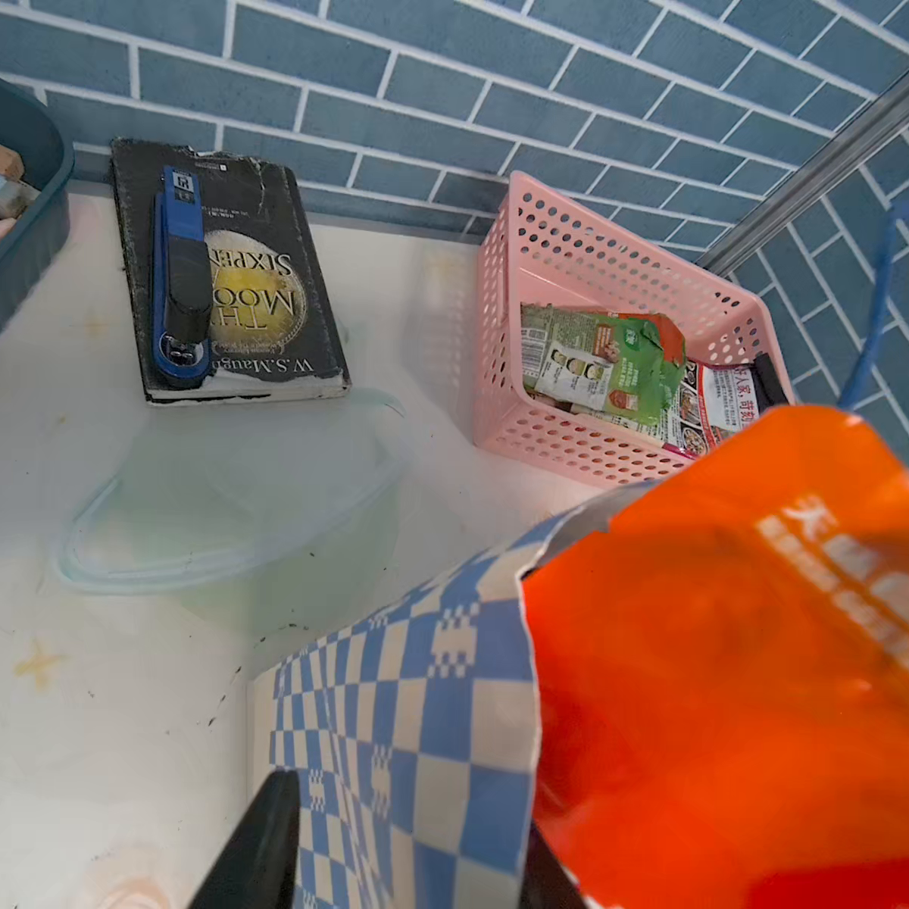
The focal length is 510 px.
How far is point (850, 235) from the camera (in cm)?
61.7
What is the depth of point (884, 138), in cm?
57.3
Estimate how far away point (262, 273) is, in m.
0.402
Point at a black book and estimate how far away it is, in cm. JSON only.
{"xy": [275, 332], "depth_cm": 38.5}
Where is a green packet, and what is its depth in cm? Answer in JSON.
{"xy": [593, 361], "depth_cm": 47.4}
